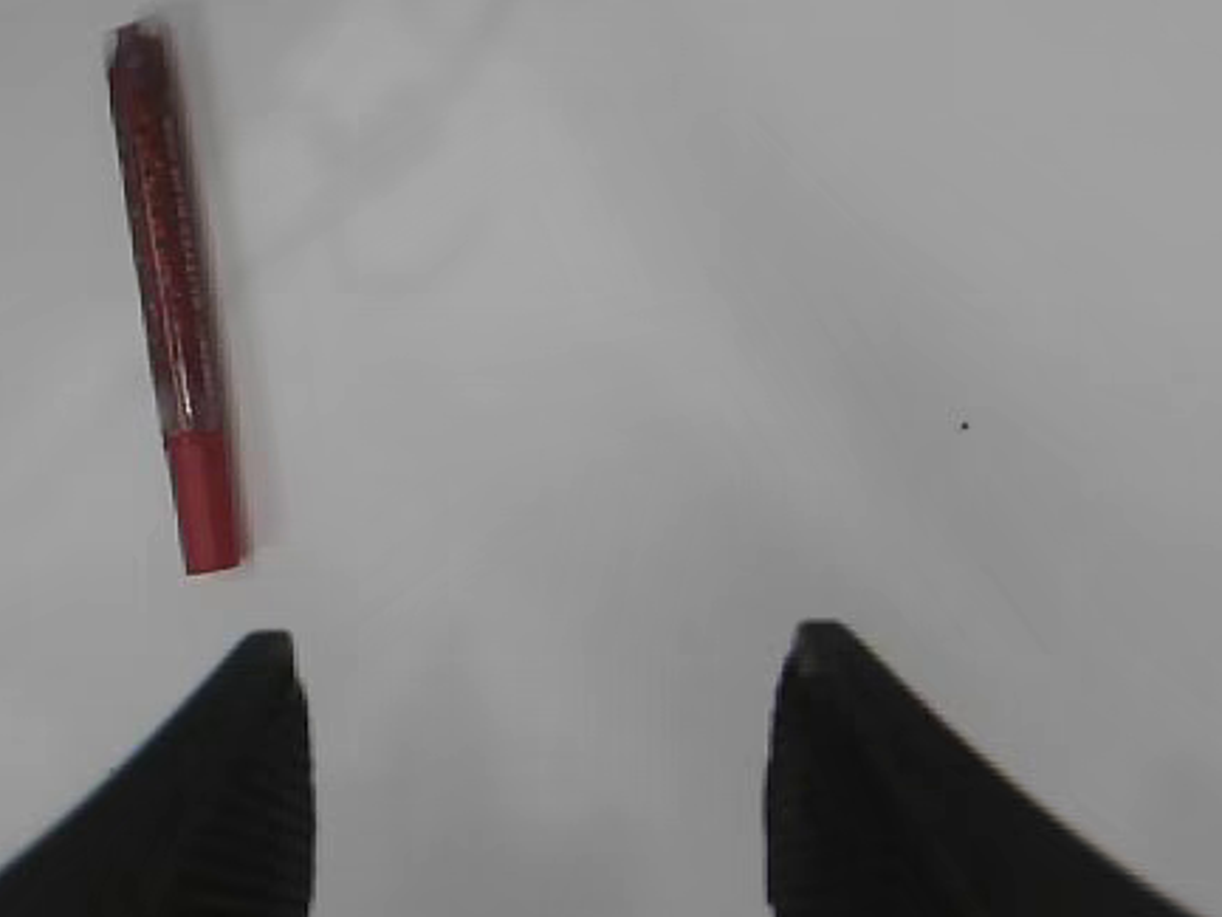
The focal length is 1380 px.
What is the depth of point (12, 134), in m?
0.342
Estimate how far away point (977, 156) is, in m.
0.296
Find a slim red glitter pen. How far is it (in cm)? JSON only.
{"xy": [139, 60], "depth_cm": 32.2}
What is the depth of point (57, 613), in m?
0.339
